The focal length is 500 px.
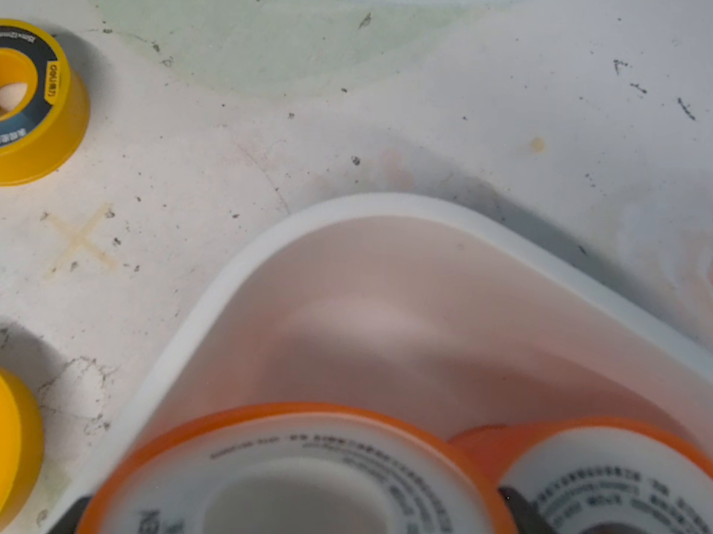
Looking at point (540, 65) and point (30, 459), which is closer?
point (30, 459)

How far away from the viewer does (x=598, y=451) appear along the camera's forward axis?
126 millimetres

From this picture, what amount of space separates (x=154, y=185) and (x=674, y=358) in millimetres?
163

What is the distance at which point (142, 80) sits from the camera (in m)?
0.189

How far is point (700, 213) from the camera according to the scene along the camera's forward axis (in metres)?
0.218

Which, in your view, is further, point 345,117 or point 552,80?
point 552,80

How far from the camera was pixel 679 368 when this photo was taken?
0.128m

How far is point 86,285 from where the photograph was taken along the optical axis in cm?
16.6

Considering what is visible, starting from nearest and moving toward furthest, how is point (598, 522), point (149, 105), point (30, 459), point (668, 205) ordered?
point (598, 522) → point (30, 459) → point (149, 105) → point (668, 205)

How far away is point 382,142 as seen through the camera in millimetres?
201

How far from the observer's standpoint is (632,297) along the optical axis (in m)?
0.203

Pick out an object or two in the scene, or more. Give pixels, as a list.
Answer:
- storage box (374, 209)

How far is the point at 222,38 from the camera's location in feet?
0.656

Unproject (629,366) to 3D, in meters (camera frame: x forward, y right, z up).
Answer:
(0.137, 0.065, -0.022)

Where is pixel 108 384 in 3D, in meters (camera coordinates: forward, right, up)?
(0.160, -0.083, -0.037)

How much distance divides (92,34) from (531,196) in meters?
0.188

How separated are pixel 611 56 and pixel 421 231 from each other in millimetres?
160

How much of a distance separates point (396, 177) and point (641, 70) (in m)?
0.122
